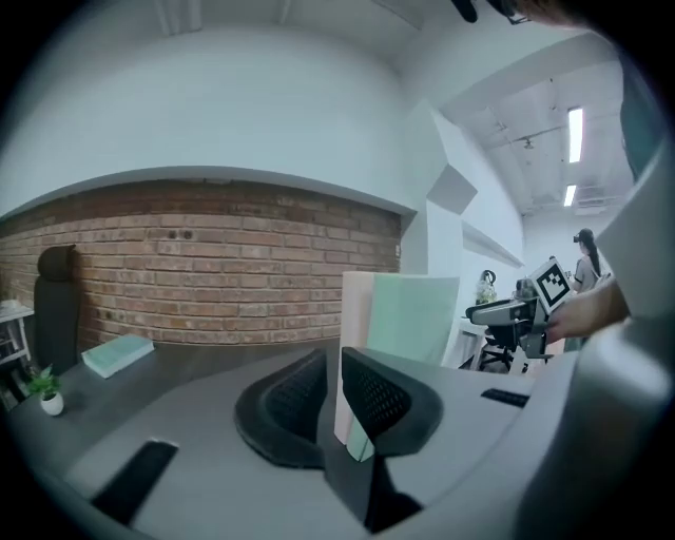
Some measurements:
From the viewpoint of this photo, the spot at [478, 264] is 142.4 centimeters away.
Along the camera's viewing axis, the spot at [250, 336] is 59.9 centimeters out.
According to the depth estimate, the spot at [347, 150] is 61.5 centimeters from the camera.
